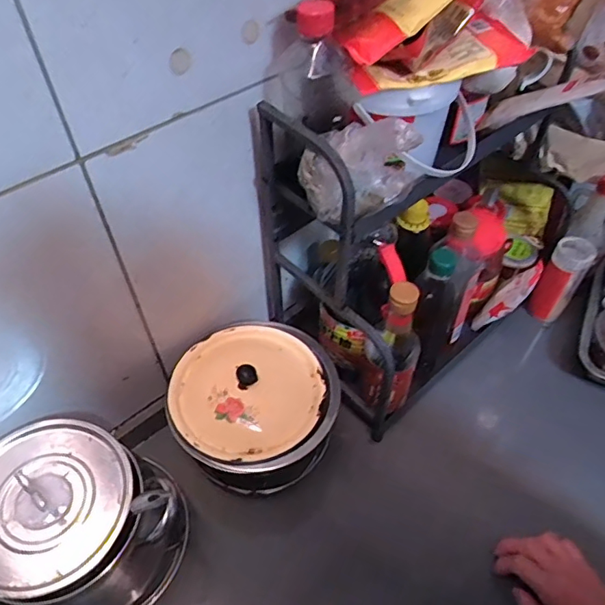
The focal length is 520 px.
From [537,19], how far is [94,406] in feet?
2.208

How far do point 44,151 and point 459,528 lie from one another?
2.035 feet

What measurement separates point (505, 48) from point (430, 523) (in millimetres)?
551

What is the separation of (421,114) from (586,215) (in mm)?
400

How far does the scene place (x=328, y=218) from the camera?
0.521m

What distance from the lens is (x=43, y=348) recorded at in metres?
0.542

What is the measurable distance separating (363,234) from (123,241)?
1.053 ft

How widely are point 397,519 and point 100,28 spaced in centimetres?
62.7

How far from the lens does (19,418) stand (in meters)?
0.559

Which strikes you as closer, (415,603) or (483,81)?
(483,81)

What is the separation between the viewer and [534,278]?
0.731 meters

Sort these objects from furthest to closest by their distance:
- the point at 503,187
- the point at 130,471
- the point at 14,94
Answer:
the point at 503,187 > the point at 130,471 > the point at 14,94

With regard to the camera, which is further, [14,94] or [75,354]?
[75,354]

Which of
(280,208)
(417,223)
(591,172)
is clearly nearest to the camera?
(280,208)

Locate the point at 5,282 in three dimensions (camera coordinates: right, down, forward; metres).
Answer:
(-0.266, -0.018, 0.463)

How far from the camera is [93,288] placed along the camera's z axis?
0.531 m

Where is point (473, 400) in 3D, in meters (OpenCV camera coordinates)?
(0.260, 0.149, 0.786)

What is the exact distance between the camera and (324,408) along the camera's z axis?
610 millimetres

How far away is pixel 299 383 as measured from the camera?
25.14 inches

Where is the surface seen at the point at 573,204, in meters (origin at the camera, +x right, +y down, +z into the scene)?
(0.399, -0.145, 0.762)

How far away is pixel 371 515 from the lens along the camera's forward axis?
67.8cm

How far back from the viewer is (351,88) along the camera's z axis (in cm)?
48.7

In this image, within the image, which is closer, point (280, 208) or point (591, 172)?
point (280, 208)
